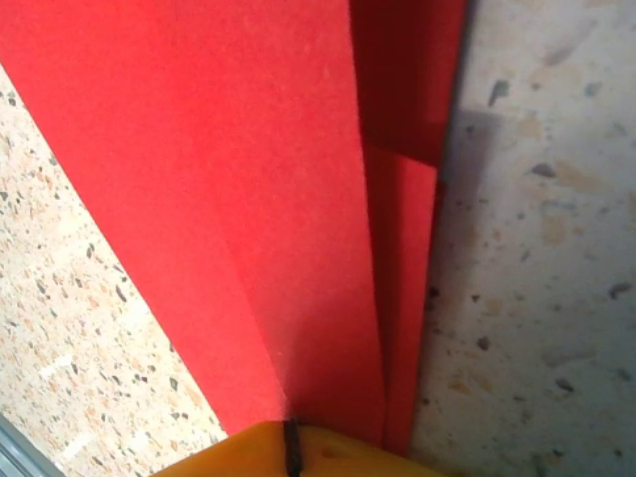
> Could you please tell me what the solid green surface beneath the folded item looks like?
The surface isn't solid green; it is pale with brown, tan and dark speckles.
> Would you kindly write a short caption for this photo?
A folded red sheet lies on a speckled surface in front of a yellow-orange gripper.
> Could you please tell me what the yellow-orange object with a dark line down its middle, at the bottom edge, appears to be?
The gripper's fingers
> How far would my fingertips travel in a straight line to get to the red paper at (224,137)? (in cm)
The distance separating the red paper at (224,137) from the fingertips is 5.7 cm.
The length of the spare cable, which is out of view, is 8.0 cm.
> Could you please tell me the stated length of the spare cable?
8.0 cm
